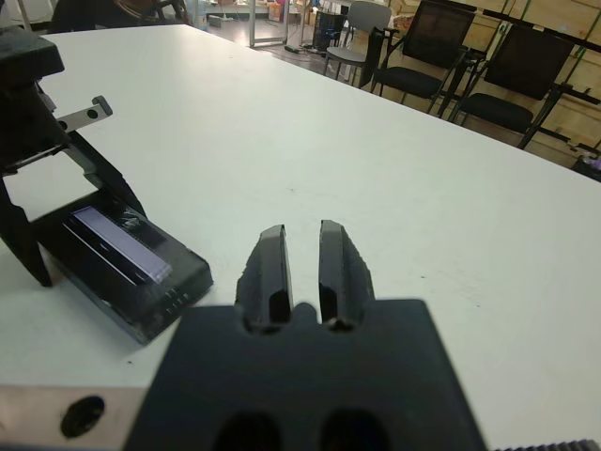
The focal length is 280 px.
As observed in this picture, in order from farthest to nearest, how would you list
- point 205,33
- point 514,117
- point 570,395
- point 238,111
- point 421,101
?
point 421,101
point 514,117
point 205,33
point 238,111
point 570,395

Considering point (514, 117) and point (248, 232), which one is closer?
point (248, 232)

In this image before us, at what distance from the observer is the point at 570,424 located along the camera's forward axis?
0.549ft

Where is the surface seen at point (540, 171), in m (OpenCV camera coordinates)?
(0.359, -0.108, 0.431)

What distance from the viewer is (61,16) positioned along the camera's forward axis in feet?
4.259

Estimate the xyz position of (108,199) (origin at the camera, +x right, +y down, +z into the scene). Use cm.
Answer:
(-15.4, -3.1, 21.1)

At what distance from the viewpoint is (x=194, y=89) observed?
450 mm

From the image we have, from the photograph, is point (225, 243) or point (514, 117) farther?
point (514, 117)

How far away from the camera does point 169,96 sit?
419 mm

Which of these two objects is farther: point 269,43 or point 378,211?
point 269,43

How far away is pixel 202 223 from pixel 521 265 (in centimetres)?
30.1

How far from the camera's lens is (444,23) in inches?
67.12

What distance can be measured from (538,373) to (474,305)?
58 mm

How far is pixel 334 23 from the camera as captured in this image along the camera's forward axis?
2681mm

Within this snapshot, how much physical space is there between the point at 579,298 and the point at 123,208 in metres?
0.394

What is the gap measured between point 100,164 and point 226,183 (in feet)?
0.368

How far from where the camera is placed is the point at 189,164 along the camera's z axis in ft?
0.992

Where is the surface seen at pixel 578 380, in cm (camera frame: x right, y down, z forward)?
(18.9, 9.8, 18.9)

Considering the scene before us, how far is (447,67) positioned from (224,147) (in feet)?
6.514

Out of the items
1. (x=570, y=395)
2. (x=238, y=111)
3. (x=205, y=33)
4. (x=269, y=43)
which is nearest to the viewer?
(x=570, y=395)

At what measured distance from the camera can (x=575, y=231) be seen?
1.066 ft

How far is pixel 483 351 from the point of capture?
196 millimetres

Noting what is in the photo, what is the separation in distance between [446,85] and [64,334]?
2.222m
